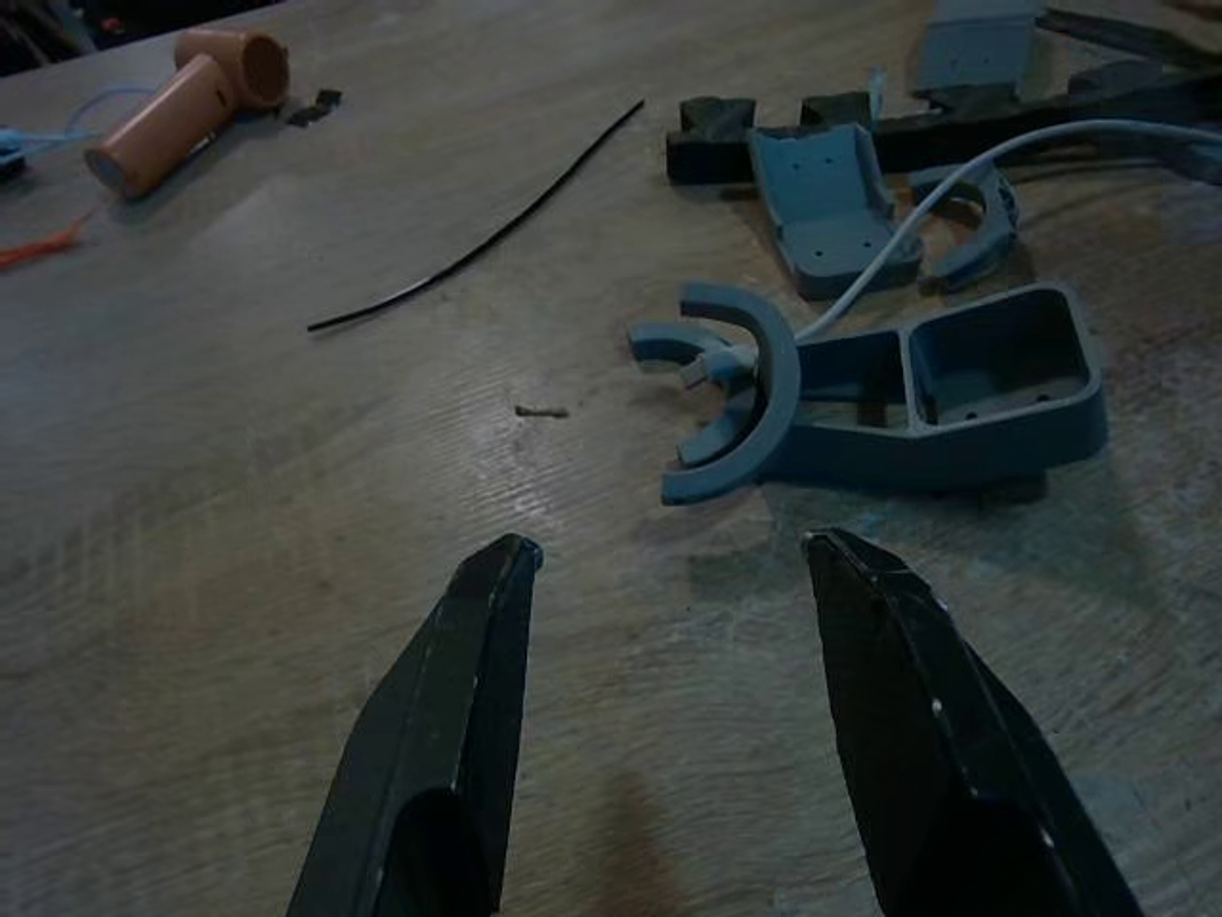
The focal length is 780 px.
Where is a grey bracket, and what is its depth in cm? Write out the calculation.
Location: (821, 182)
Edges: (773, 220), (883, 182)
Apparent size = √((883 − 773)² + (220 − 182)²) = 116 px
True size ≈ 4.1 cm
Distance = focal length × true size ÷ apparent size = 780 × 4.1 ÷ 116 = 27.6 cm
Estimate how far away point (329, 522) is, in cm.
22.5
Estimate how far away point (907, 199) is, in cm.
28.3
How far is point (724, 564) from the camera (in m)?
0.201
